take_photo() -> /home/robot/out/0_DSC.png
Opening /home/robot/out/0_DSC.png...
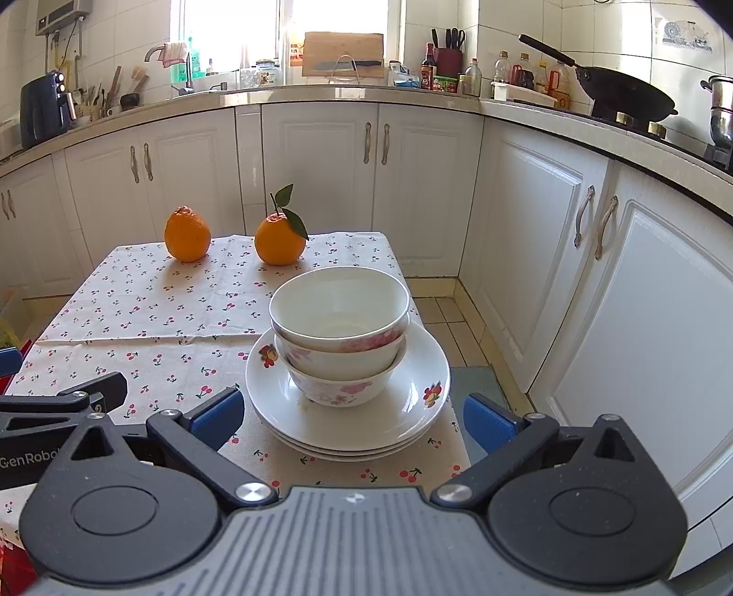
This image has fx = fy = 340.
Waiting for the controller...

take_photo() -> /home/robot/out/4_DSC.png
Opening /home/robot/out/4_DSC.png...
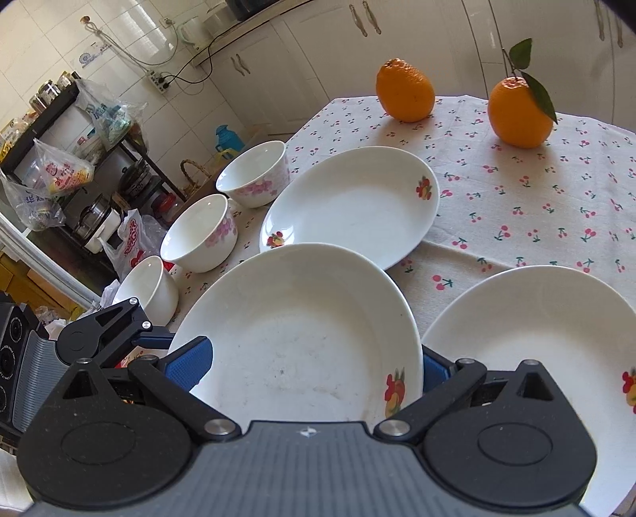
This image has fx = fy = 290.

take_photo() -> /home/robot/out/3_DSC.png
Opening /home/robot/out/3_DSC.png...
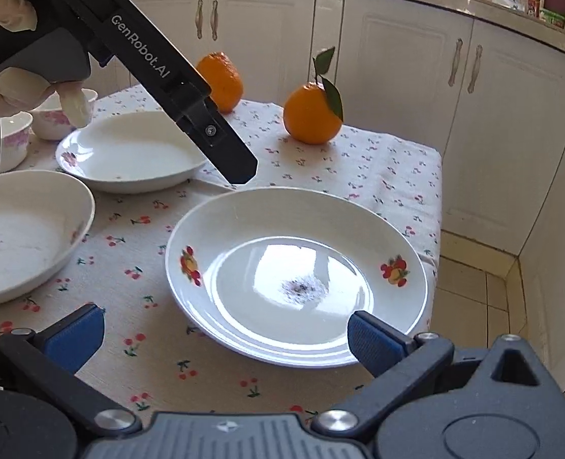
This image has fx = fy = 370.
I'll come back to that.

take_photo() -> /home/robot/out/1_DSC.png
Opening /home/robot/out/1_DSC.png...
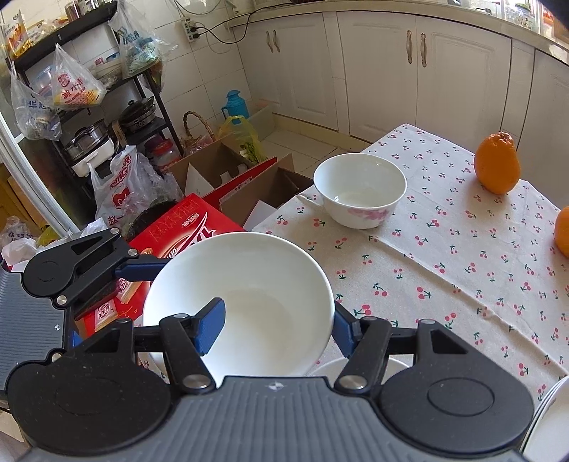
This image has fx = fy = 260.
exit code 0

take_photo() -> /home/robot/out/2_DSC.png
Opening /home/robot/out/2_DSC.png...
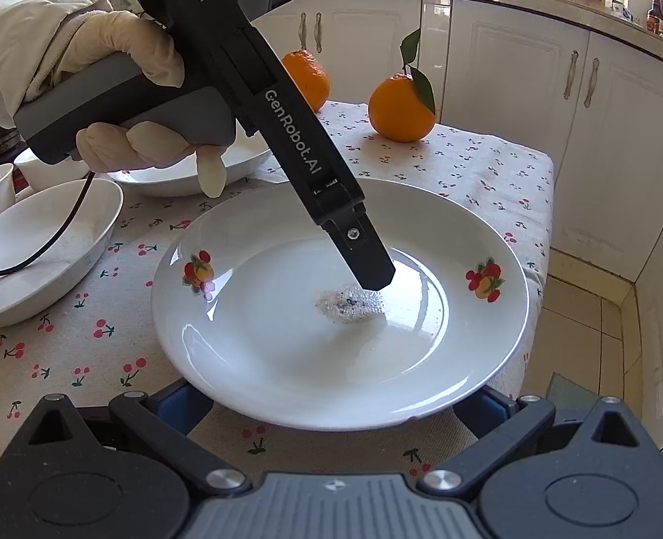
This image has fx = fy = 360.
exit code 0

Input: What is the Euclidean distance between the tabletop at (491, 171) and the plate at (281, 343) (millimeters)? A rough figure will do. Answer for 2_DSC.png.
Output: 310mm
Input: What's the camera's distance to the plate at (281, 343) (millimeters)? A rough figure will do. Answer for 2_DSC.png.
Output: 155mm
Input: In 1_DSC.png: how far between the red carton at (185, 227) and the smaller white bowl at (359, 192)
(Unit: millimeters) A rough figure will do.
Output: 405mm
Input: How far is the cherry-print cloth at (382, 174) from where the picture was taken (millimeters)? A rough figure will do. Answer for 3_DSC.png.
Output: 447mm
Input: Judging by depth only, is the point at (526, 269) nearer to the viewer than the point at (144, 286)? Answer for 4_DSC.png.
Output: Yes
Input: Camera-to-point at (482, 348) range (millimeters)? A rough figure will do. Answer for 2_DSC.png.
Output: 128mm
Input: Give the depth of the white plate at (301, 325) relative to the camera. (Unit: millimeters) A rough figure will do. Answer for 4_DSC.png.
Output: 172mm
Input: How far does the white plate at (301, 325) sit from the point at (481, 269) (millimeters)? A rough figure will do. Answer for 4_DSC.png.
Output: 147mm
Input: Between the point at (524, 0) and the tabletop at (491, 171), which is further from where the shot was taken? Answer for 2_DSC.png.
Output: The point at (524, 0)
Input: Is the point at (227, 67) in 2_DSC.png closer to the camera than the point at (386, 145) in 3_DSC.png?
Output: Yes
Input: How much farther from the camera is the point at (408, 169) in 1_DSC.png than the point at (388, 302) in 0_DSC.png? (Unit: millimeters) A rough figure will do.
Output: 77mm
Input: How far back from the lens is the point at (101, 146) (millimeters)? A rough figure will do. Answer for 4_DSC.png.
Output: 1045mm
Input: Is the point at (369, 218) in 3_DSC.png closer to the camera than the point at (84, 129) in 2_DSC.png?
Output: No
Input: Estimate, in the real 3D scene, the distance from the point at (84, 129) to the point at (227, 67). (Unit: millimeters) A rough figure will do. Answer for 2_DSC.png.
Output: 89mm
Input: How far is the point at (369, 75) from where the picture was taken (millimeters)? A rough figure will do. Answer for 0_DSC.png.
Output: 1195mm
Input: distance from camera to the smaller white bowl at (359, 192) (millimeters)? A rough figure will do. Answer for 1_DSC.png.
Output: 338mm
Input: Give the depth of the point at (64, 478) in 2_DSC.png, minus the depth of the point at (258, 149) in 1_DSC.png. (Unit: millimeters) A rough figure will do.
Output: -1154mm
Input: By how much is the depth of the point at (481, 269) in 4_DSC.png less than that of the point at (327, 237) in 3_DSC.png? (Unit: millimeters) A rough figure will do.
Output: 109mm
